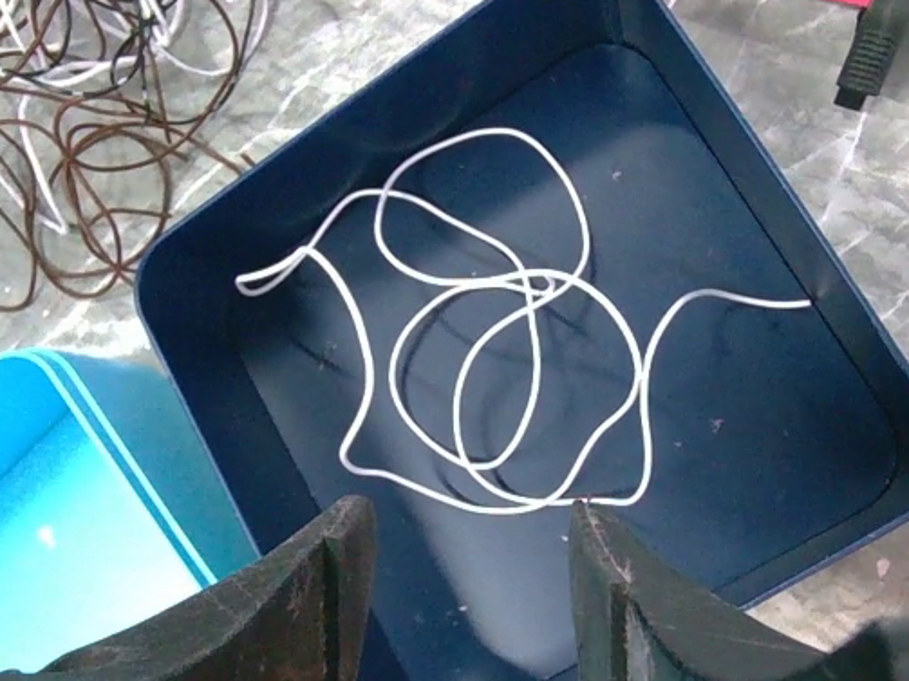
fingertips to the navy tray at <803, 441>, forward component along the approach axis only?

About 3.0 in, forward only.

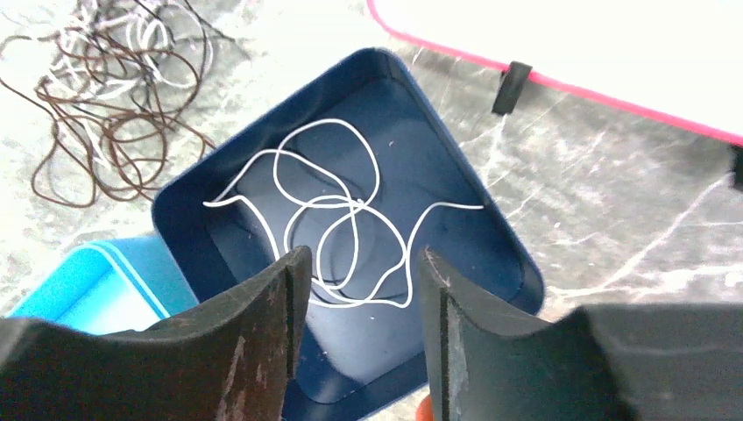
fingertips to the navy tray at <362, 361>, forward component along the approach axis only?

About 0.4 in, forward only.

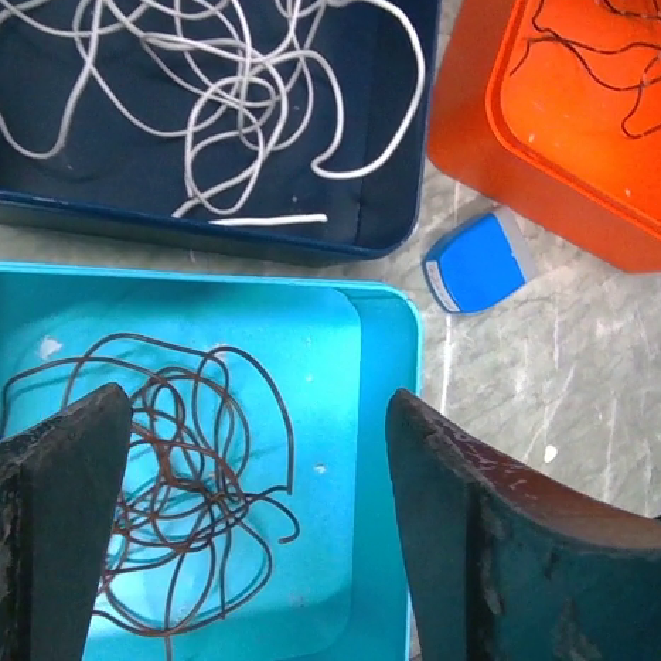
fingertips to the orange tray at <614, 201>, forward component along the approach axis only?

About 6.0 in, forward only.

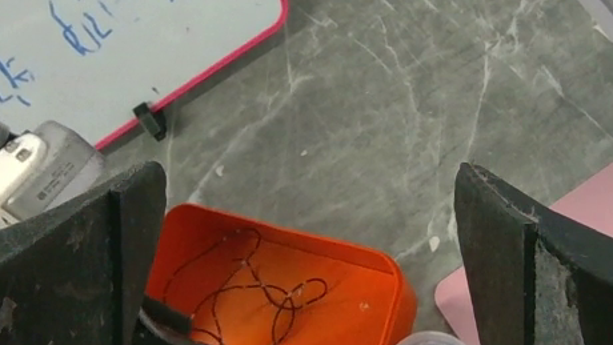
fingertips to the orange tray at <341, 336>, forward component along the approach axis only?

About 2.1 in, forward only.

